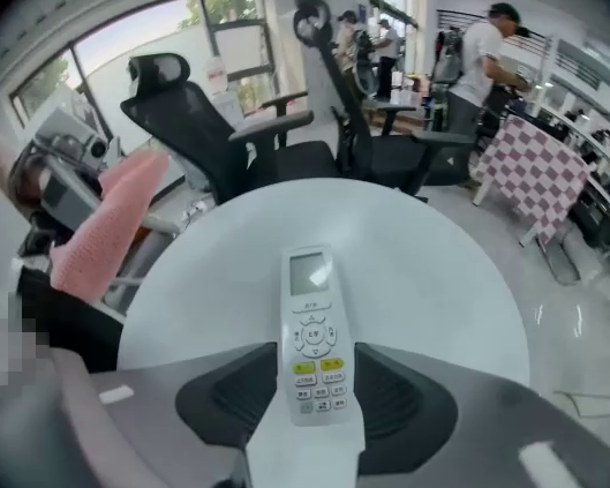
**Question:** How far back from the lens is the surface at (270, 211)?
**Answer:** 25.3 cm.

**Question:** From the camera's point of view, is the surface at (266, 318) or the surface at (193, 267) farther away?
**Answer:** The surface at (193, 267).

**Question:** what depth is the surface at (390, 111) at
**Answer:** 78.9 cm.

